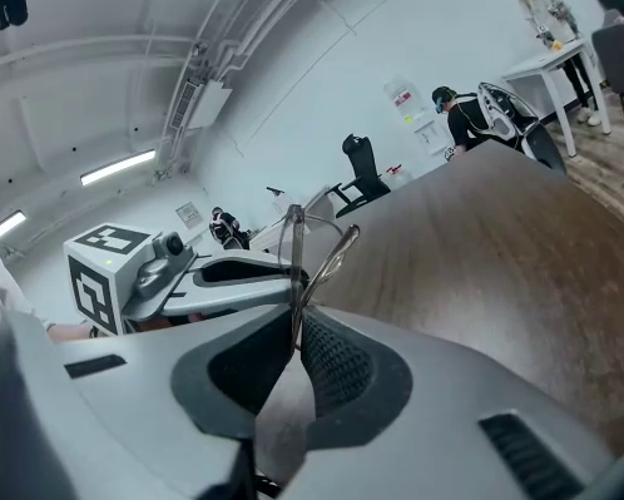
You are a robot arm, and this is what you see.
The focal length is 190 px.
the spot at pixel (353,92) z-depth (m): 1.73
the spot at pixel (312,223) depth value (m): 2.28
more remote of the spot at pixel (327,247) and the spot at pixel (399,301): spot at pixel (327,247)
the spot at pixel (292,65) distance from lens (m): 1.76
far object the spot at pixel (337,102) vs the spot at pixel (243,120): spot at pixel (243,120)
